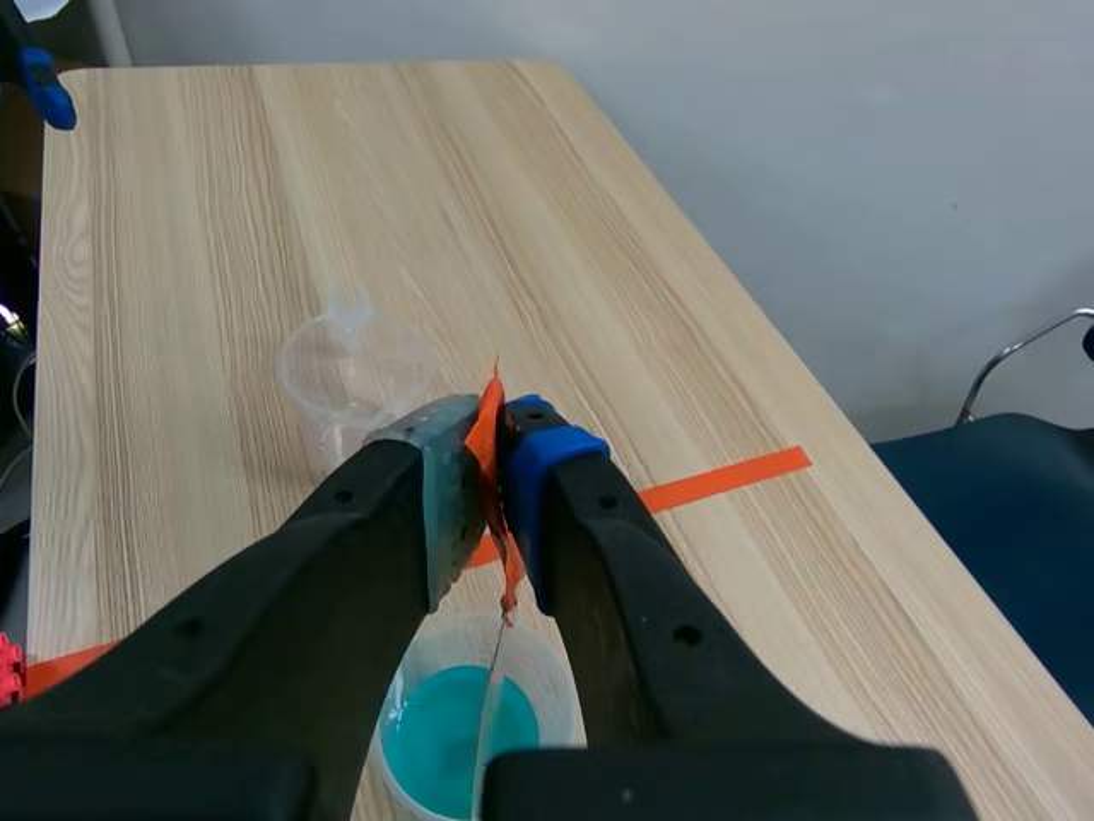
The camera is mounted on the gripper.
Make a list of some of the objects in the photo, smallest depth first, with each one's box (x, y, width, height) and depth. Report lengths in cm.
1. red plastic part: [0, 633, 26, 73]; 35.2 cm
2. cup with teal liquid: [376, 612, 200, 209]; 37.0 cm
3. orange tape: [468, 446, 342, 122]; 49.4 cm
4. clear plastic beaker: [277, 298, 157, 179]; 51.7 cm
5. dark blue chair: [873, 308, 221, 416]; 87.5 cm

